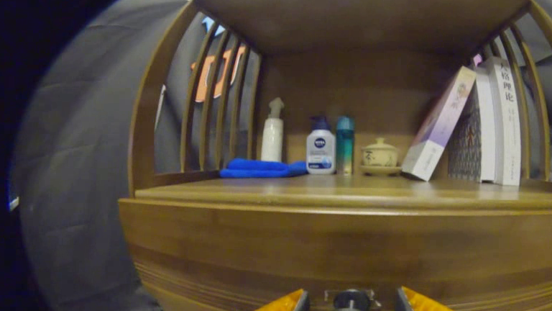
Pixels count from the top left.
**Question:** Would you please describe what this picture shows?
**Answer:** A wooden shelf unit holds bottles, a blue cloth, a small lidded pot and some books, with the orange-tipped gripper visible at the bottom edge.

**Question:** Quick one: how much further out is the white pump bottle at pixel (272, 132) than the blue folded cloth at pixel (262, 168)? Use cm.
**Answer:** Close to 10.2 centimeters.

**Question:** Now determine: the small lidded pot at pixel (379, 152) or the white-and-blue bottle at pixel (320, 146), which is farther from the camera?
**Answer:** the white-and-blue bottle

**Question:** Report the depth value at the surface at (237, 165). Use cm.
**Answer:** That's 43.1 centimeters.

**Question:** Say the depth of the surface at (302, 111). Use cm.
**Answer:** That's 54.2 centimeters.

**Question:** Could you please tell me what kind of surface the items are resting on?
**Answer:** They are resting on a brown wooden shelf with slatted sides.

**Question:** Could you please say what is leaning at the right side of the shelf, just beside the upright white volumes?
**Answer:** A tilted book

